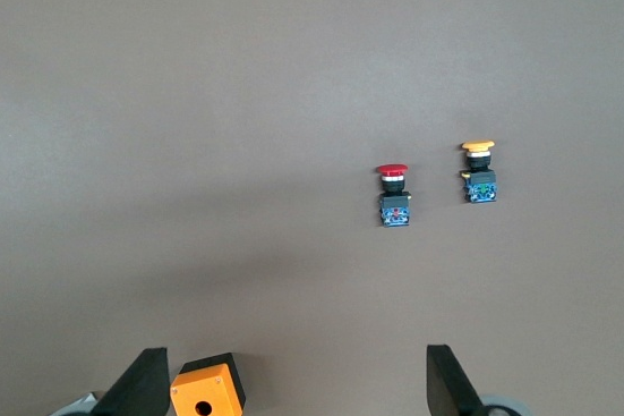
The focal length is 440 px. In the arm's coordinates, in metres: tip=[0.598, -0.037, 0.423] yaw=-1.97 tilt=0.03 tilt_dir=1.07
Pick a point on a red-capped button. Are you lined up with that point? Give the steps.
Red-capped button: at (390, 170)
Spot straight below the gripper: (324, 203)
Offset right in the image ≈ 0.083 m
Offset up in the image ≈ 0.044 m
Image right, in the arm's axes = (cos(yaw), sin(yaw)) = (cos(-1.97), sin(-1.97)) = (-0.389, -0.921)
Image up, in the arm's axes = (-sin(yaw), cos(yaw)) = (0.921, -0.389)
Move = offset right × image right + offset up × image up = 0.083 × (-0.389, -0.921) + 0.044 × (0.921, -0.389) = (0.008, -0.094) m
New position = tip + move = (0.598, -0.037) + (0.008, -0.094) = (0.606, -0.131) m
Distance to move = √(0.008² + (-0.094)²) = 0.094 m
Lined up (within 0.02 m)? 0.094 ≥ 0.02, so no
